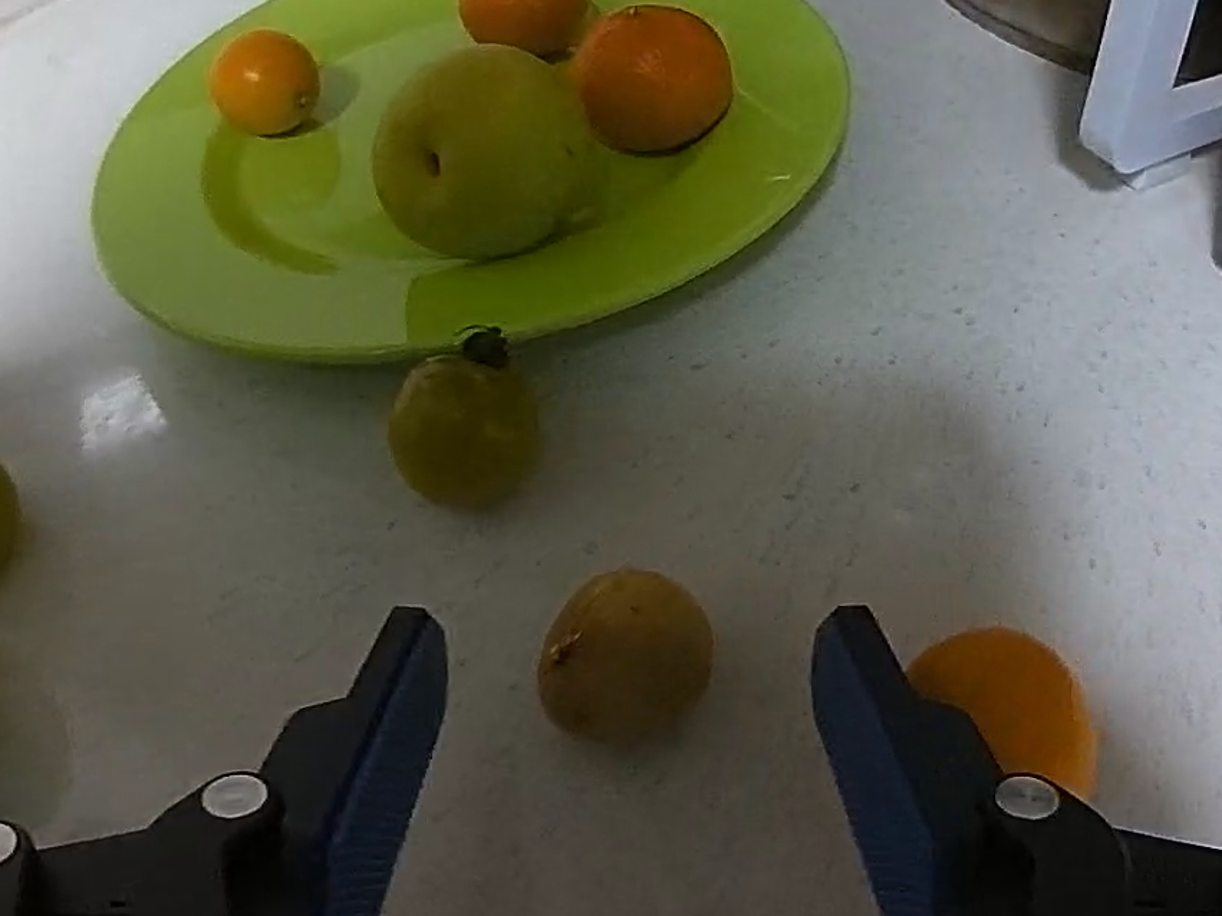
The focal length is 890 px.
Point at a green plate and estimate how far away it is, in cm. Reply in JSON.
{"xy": [272, 260], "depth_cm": 20.6}
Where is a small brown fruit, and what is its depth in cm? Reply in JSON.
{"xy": [626, 652], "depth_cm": 12.6}
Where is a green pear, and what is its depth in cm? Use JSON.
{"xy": [484, 151], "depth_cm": 17.7}
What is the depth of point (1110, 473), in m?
0.165
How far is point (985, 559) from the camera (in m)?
0.155
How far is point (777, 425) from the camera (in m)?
0.179
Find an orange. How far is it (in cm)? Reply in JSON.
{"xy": [1008, 701], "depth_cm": 11.0}
